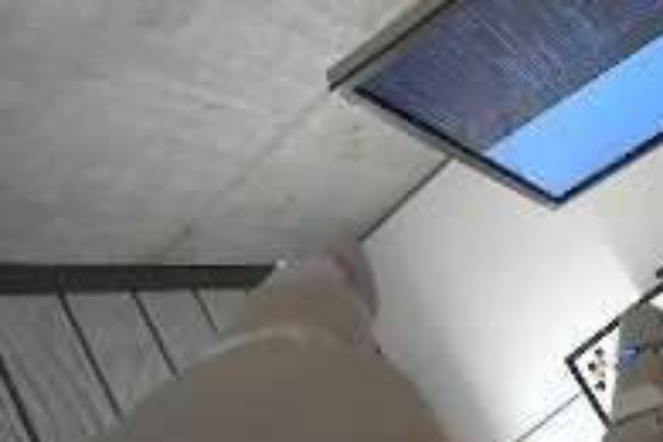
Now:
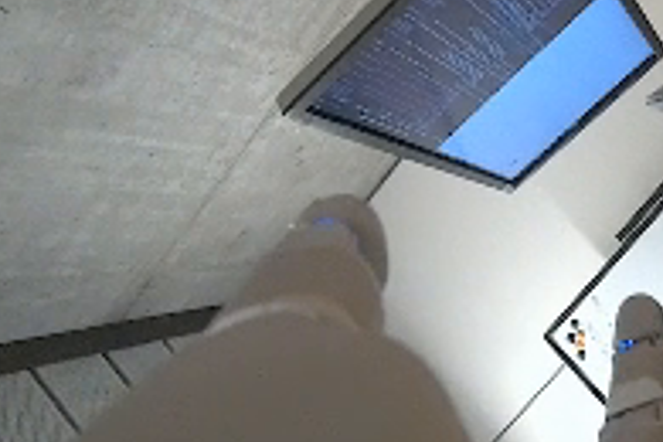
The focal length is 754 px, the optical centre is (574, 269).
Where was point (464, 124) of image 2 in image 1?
[515, 132]
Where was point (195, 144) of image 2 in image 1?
[254, 105]
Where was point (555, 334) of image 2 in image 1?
[577, 361]
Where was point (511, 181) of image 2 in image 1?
[556, 199]
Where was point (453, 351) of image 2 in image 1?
[473, 364]
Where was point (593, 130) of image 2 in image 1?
[647, 163]
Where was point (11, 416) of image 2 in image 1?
[32, 336]
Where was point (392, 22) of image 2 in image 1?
[455, 15]
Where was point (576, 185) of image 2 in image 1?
[622, 215]
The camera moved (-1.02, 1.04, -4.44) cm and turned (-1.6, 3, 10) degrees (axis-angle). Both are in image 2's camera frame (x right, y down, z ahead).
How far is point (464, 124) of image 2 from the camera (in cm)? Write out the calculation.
In image 1: (515, 132)
Lens distortion: small, but non-square pixels can throw off triangulation
Depth ≈ 107.8 cm
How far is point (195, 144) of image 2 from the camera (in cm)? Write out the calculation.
In image 1: (254, 105)
Lens distortion: small, but non-square pixels can throw off triangulation
Depth ≈ 172.9 cm
